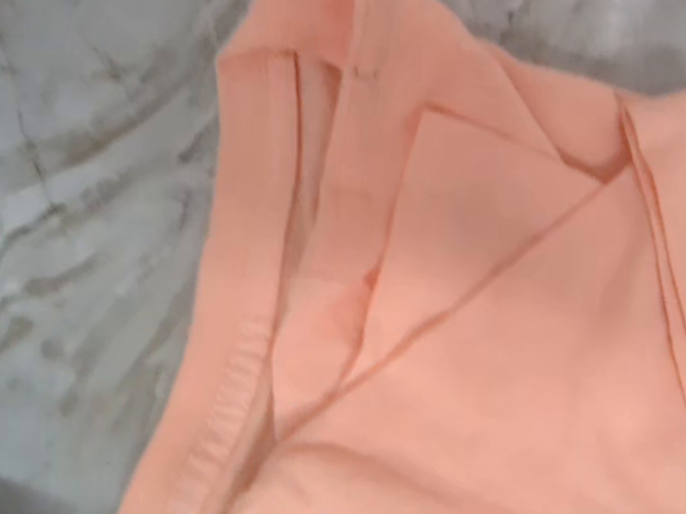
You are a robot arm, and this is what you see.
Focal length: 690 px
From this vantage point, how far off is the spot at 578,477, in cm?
18.7 centimetres.
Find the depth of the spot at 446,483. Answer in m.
0.192 metres.
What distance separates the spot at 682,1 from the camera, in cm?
20.5 centimetres.
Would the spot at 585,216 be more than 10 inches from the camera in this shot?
No.
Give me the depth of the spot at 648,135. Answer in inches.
7.2 inches.
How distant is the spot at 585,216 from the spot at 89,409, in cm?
15.3 centimetres.
